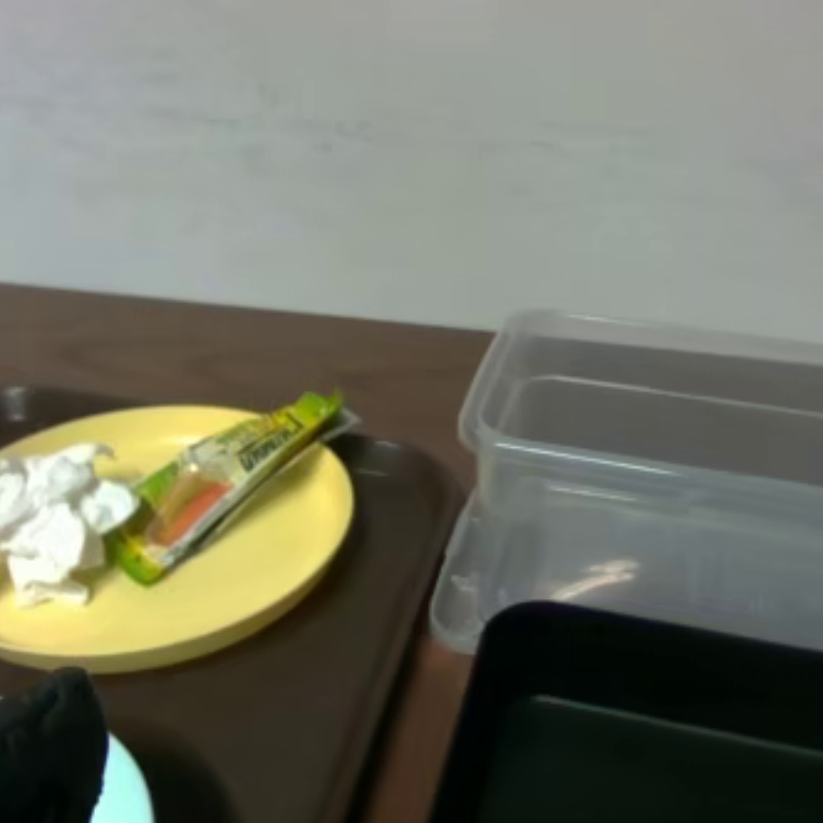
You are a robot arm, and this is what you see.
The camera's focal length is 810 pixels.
> How far are the gripper fingertips from the yellow plate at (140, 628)? Measure in centimetres. Reply in plain English.
26.6 cm away.
